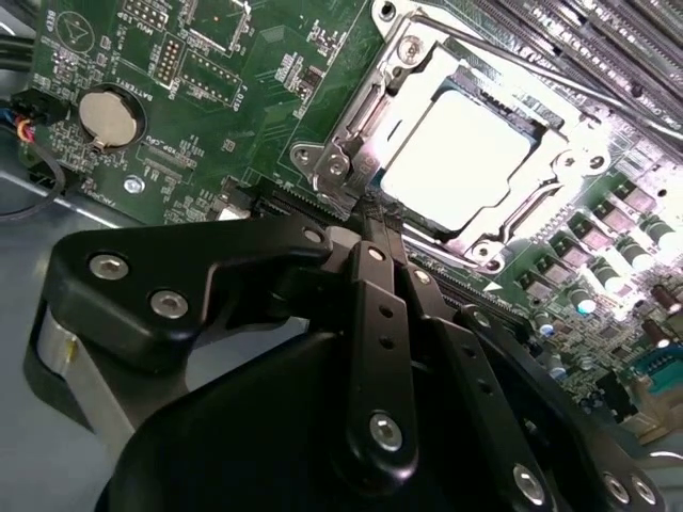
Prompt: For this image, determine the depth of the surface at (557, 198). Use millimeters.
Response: Depth: 164 mm.

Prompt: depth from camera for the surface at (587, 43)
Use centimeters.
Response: About 13.2 cm from the camera.

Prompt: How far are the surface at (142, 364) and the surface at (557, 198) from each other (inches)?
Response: It comes to 6.1 in.

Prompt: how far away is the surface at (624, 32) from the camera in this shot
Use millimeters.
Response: Estimated at 130 mm.

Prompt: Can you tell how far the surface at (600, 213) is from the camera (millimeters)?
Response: Roughly 164 mm.

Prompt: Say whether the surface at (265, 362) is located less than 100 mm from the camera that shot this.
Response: yep

